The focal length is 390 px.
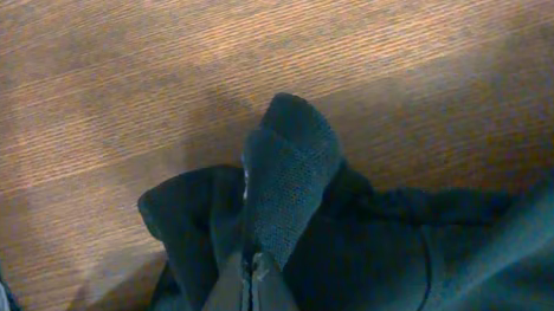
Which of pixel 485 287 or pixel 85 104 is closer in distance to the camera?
pixel 485 287

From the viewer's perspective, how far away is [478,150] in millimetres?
238

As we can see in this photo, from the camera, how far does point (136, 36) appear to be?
0.238 m

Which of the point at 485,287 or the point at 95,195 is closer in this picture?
the point at 485,287

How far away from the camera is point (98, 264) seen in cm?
24.4

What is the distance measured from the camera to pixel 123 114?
0.789 feet

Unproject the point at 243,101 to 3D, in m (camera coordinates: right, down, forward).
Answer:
(-0.021, -0.034, 0.239)

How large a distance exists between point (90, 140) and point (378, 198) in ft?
0.601

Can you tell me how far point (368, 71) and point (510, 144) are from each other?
0.313 feet

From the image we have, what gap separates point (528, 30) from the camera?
0.235 metres

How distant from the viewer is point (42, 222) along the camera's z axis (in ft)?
0.800

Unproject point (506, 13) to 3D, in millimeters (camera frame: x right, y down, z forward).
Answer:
(138, -86, 234)

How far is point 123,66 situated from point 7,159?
9.9 cm

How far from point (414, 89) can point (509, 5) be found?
0.076 metres

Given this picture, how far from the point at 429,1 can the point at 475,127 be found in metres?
0.081

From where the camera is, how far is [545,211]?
0.206 meters

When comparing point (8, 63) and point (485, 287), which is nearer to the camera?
point (485, 287)

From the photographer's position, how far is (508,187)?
9.38 inches

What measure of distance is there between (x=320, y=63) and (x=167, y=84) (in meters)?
0.097

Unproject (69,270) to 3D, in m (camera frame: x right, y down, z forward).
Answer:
(-0.135, 0.074, 0.245)

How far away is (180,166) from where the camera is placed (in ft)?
0.791
